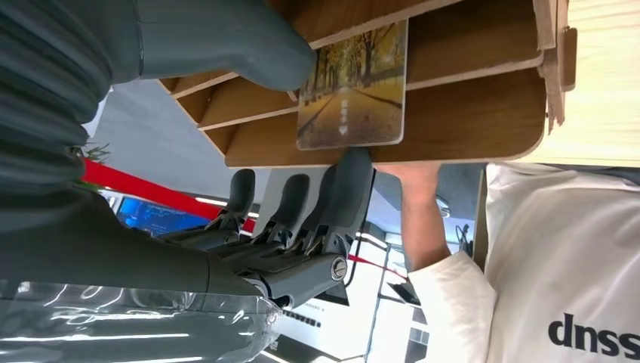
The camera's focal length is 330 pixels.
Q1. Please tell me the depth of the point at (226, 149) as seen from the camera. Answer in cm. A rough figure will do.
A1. It's about 25cm away.

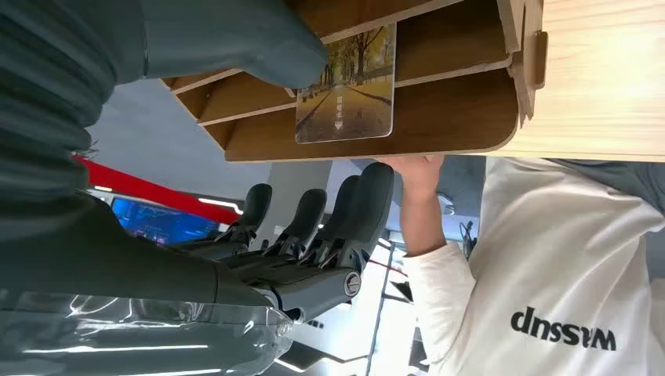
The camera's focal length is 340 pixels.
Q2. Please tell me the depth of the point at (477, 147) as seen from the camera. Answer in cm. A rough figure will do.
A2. It's about 15cm away.

